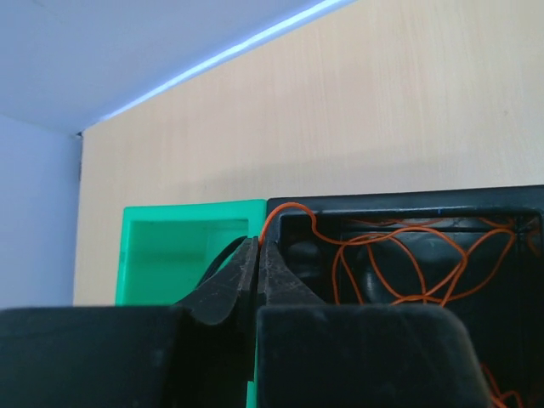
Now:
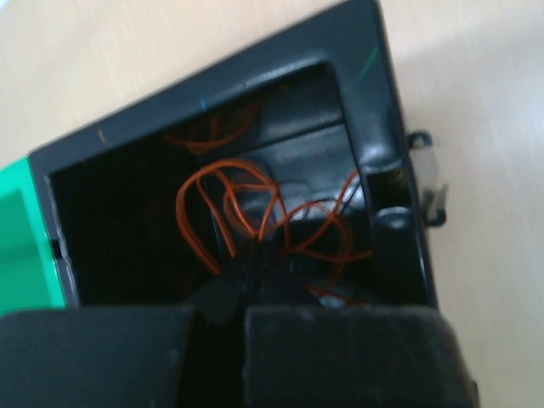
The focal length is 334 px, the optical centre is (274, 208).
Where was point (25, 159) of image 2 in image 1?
[263, 201]
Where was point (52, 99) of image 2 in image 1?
[216, 148]
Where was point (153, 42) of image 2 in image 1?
[325, 131]
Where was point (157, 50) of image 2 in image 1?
[327, 138]
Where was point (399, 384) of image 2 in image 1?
on the gripper
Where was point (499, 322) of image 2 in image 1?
out of view
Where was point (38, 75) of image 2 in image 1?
[210, 128]
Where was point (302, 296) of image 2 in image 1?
on the gripper
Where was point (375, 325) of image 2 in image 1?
on the gripper
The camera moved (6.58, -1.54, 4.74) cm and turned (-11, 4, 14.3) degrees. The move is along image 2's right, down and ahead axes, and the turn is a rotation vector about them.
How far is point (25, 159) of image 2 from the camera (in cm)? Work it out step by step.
Same point in image 1: (263, 201)
Lens distortion: small
Without the rotation = (263, 201) rotated by (11, -4, -14.3) degrees = (230, 142)
Shift in x = 230 - 25 = 205 px
Pixels from centre = 230 - 274 = -44 px
Depth = (focal length * move right - pixels from centre * move ahead) / shift = (334 * 6.58 - (-44) * 4.74) / 205 = (2197.72 - (-208.56)) / 205 = 2406.28 / 205 = 11.7 cm
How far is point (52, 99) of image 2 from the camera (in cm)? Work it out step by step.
Same point in image 1: (216, 148)
Lens distortion: small
Without the rotation = (216, 148) rotated by (11, -4, -14.3) degrees = (166, 98)
Shift in x = 166 - 52 = 114 px
Pixels from centre = 166 - 274 = -108 px
Depth = (focal length * move right - pixels from centre * move ahead) / shift = (334 * 6.58 - (-108) * 4.74) / 114 = (2197.72 - (-511.92)) / 114 = 2709.64 / 114 = 23.8 cm
